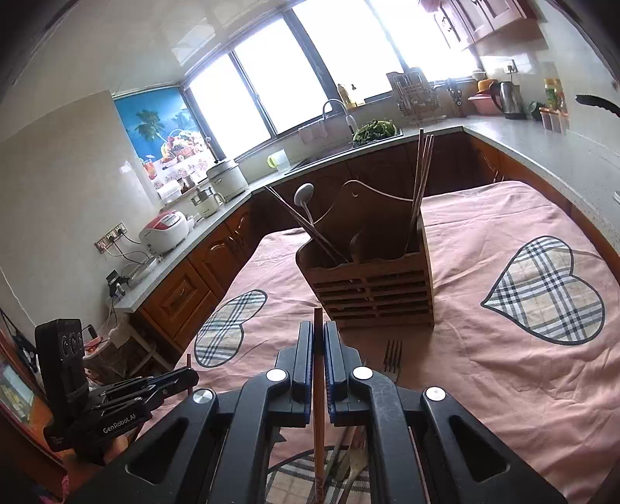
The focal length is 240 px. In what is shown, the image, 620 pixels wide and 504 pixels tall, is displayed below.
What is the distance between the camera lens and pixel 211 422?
54mm

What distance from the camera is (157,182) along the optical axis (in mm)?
1578

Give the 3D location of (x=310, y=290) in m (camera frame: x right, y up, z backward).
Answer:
(-0.009, -0.046, -0.442)

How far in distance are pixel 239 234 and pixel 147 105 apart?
1659mm

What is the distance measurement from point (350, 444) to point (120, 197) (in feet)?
5.926

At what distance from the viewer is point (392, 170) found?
1.211 metres

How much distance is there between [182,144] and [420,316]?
7.915 ft

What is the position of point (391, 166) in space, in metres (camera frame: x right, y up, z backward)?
(0.423, 0.555, -1.200)

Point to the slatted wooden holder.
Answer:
(372, 287)

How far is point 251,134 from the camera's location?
204.3 cm

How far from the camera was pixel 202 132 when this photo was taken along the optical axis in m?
2.040

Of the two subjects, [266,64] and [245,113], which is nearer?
[266,64]

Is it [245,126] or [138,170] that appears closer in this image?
[138,170]

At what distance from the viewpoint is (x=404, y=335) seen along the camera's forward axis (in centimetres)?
28.1

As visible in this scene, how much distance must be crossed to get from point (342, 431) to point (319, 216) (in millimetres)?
1423

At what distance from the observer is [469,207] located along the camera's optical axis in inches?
16.99

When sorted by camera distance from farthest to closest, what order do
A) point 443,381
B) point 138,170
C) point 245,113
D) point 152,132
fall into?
point 245,113 > point 152,132 > point 138,170 > point 443,381

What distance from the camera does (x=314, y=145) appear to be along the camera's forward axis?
1.748 m
